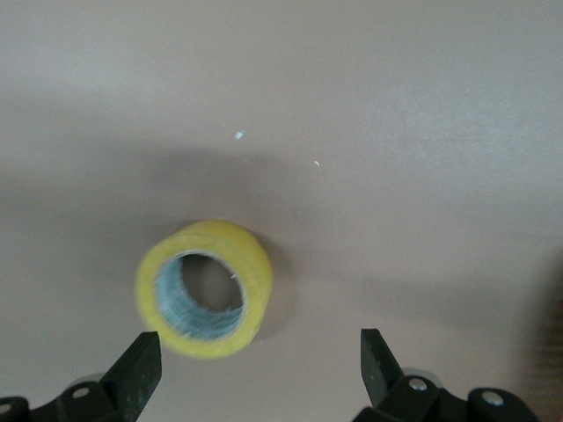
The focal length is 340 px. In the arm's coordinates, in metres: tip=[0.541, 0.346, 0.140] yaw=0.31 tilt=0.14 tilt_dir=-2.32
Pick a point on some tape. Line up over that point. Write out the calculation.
Tape: pixel (198, 331)
Spot straight below the gripper: (289, 250)
Offset right in the image ≈ -0.075 m
Offset up in the image ≈ -0.063 m
Image right, in the arm's axes = (cos(yaw), sin(yaw)) = (cos(0.31), sin(0.31)) = (0.952, 0.305)
Image up, in the arm's axes = (-sin(yaw), cos(yaw)) = (-0.305, 0.952)
Move = offset right × image right + offset up × image up = -0.075 × (0.952, 0.305) + (-0.063) × (-0.305, 0.952) = (-0.052, -0.083) m
Goal = tip + move = (0.541, 0.346) + (-0.052, -0.083) = (0.489, 0.263) m
Length of the move = √((-0.052)² + (-0.083)²) = 0.098 m
Lined up before the move (within 0.02 m)? 0.098 ≥ 0.02, so no
